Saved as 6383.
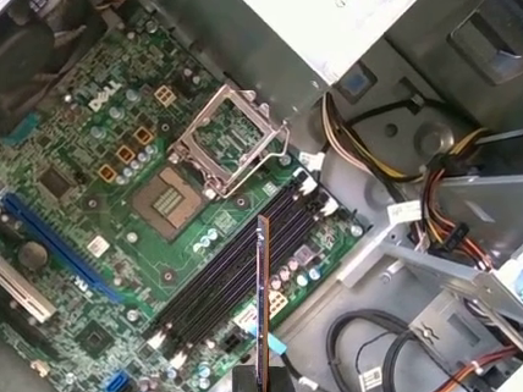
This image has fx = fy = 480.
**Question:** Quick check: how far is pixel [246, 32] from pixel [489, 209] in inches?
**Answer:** approximately 6.7 inches

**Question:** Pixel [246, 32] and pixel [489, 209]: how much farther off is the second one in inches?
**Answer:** approximately 1.9 inches

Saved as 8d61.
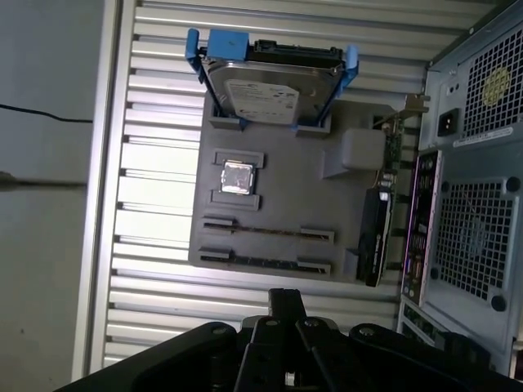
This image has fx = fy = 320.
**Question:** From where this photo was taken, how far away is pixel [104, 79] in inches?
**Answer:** approximately 14.6 inches

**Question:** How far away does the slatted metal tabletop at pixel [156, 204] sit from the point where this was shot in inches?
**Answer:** approximately 14.8 inches

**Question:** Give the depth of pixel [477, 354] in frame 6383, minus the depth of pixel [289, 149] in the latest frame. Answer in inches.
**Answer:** -1.9 inches

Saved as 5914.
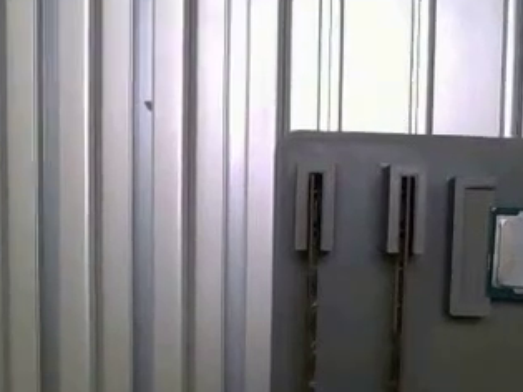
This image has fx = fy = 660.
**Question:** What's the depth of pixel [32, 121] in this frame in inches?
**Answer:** approximately 11.5 inches

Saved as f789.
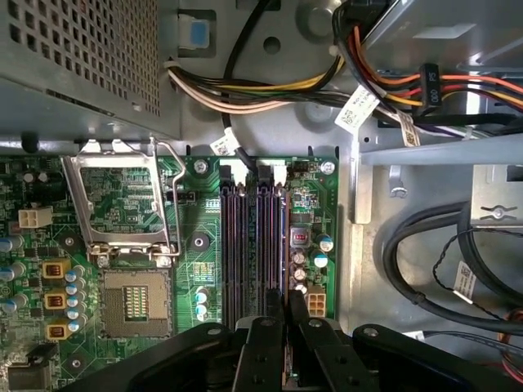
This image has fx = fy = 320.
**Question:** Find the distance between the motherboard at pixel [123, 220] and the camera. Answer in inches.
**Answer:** approximately 7.3 inches

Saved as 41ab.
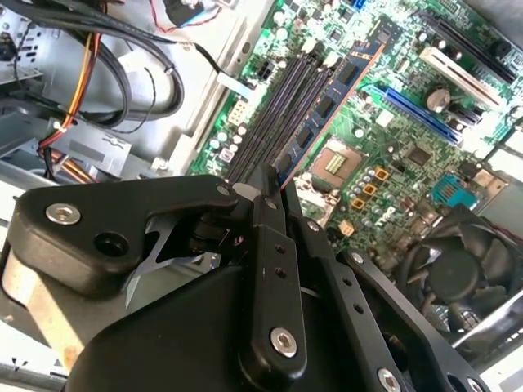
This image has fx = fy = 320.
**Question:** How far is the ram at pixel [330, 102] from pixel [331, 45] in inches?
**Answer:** approximately 5.9 inches

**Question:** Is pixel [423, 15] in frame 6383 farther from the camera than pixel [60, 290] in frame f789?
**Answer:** yes

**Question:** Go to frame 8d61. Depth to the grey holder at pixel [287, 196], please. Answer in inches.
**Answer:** approximately 14.4 inches

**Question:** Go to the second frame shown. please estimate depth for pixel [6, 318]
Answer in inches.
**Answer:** approximately 46.3 inches

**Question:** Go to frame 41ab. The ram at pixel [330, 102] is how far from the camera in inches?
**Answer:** approximately 5.5 inches

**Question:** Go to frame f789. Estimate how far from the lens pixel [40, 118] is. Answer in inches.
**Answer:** approximately 4.0 inches

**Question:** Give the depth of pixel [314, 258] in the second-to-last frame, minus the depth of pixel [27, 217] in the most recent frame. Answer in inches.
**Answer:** 4.7 inches

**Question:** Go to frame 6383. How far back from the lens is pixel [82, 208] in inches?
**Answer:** approximately 13.3 inches

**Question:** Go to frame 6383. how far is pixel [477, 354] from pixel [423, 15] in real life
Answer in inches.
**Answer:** approximately 8.6 inches

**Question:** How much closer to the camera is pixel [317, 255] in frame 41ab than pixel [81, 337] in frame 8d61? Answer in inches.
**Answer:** 10.7 inches

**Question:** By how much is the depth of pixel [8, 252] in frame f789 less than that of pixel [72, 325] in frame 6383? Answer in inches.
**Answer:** 6.3 inches

